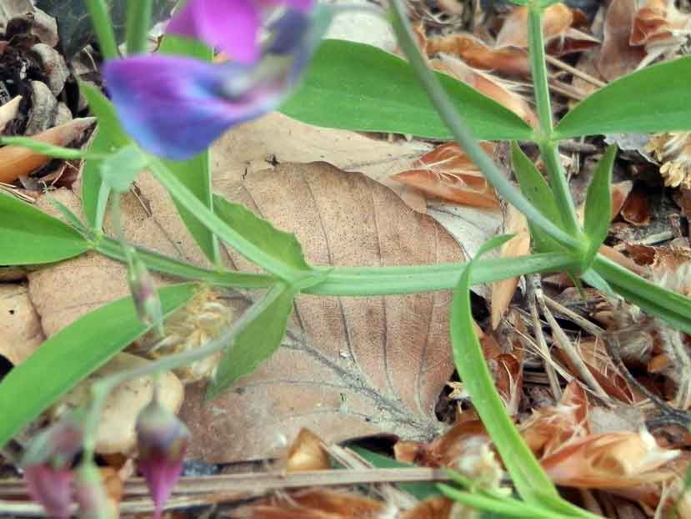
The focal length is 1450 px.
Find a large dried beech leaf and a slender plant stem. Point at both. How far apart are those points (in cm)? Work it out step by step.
Large dried beech leaf: pixel (336, 334), depth ≈ 21.8 cm
Slender plant stem: pixel (548, 122), depth ≈ 21.5 cm
Offset across the image ≈ 4.5 cm
Depth offset = 21.8 − 21.5 = 0.3 cm
Total distance = √(offset across the image² + depth offset²) = √(4.5² + 0.3²) = 4.5 cm
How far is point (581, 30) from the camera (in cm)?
29.1
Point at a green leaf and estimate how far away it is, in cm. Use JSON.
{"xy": [490, 396], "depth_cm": 19.1}
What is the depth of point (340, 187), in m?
0.234
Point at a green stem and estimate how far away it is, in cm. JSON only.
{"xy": [354, 274], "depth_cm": 20.6}
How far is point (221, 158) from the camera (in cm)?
24.3
